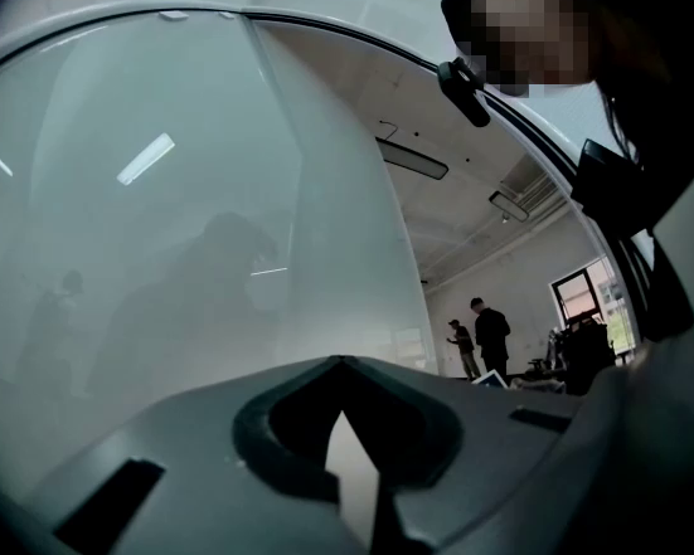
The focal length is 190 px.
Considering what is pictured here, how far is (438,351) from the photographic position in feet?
18.031

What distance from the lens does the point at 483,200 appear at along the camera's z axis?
3.063m

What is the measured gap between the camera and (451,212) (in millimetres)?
3401

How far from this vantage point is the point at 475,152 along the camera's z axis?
222.1 centimetres

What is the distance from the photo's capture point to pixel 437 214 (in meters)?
3.461

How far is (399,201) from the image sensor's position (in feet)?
10.400

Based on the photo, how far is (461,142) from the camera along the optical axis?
2.103 m
